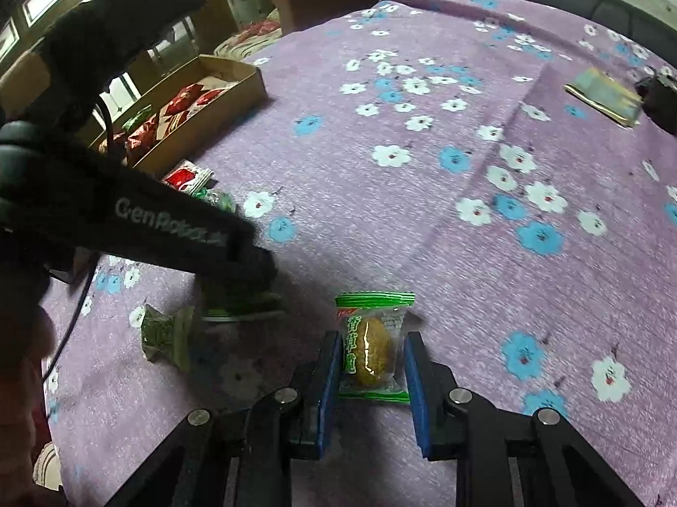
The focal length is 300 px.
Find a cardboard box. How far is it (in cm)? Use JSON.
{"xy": [194, 135], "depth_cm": 22.6}
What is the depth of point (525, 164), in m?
0.172
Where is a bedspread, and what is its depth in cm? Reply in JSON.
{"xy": [420, 151], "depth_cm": 18.8}
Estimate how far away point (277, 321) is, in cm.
14.5
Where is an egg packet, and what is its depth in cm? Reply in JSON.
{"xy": [370, 319], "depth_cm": 12.0}
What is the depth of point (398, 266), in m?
0.151
